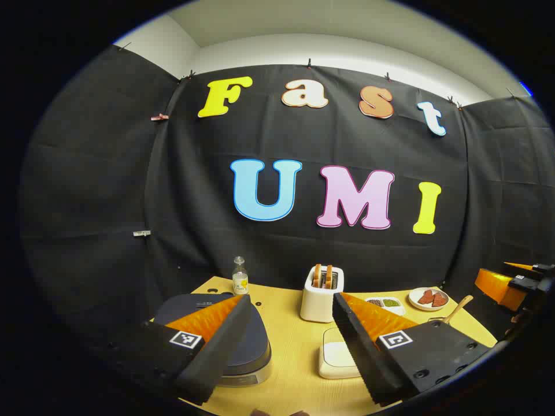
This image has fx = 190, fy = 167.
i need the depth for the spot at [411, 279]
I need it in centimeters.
Around 71.1 centimeters.
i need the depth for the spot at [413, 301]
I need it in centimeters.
Around 50.8 centimeters.
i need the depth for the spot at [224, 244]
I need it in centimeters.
Around 84.3 centimeters.
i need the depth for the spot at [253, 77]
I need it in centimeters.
Around 85.1 centimeters.
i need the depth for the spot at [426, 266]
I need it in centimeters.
Around 69.3 centimeters.
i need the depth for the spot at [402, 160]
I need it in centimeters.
Around 70.6 centimeters.
